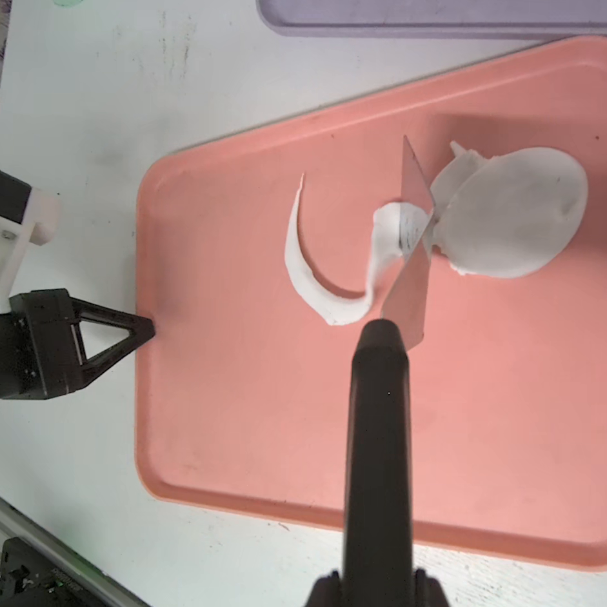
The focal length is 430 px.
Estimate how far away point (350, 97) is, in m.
0.31
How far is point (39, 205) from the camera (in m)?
0.31
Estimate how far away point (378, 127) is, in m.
0.30
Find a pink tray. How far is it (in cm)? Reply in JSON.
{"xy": [533, 354], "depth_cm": 25.3}
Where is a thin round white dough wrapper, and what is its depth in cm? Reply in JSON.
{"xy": [512, 217], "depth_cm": 25.9}
